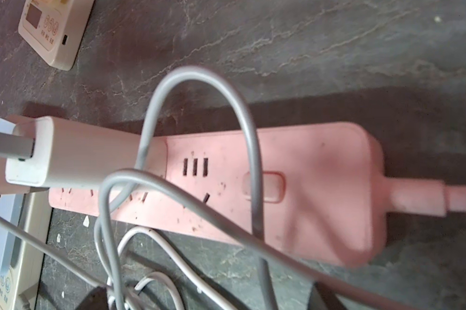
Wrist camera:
Input: After turning the image a quarter turn clockwise, would the charger block at (0,287) sit above or below the pink power strip at (323,175)?
(1) above (2) below
Output: (1)
Input: Leave the leftmost of the two items and take the other. Which one gets taken, the charger block at (0,287) or the pink power strip at (323,175)?
(1) the charger block (2) the pink power strip
Output: (2)
Input: Suppose a radar at the camera lens pinged once. Would the echo off the charger block at (0,287) arrive after the echo off the pink power strip at (323,175)?
(1) yes (2) no
Output: (1)
